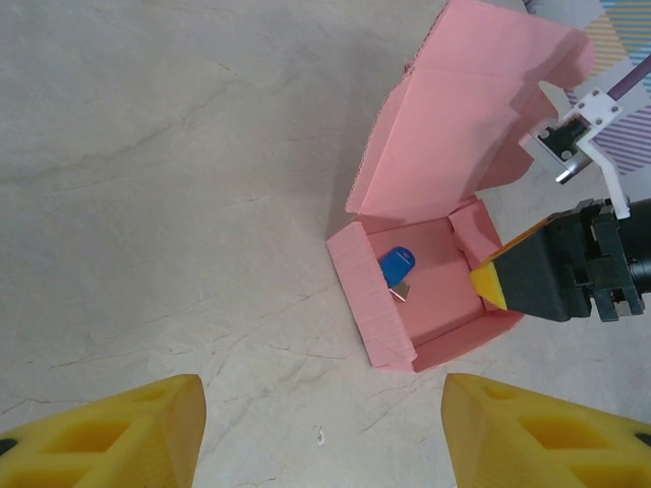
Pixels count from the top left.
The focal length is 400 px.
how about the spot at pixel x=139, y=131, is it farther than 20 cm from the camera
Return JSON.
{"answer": true}

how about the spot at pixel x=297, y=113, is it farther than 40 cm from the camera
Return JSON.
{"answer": false}

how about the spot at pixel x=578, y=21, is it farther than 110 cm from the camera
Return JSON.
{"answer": false}

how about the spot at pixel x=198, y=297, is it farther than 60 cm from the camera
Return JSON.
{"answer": false}

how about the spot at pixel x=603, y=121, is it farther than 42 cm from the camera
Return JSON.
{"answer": false}

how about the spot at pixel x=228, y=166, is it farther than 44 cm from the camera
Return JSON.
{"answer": false}

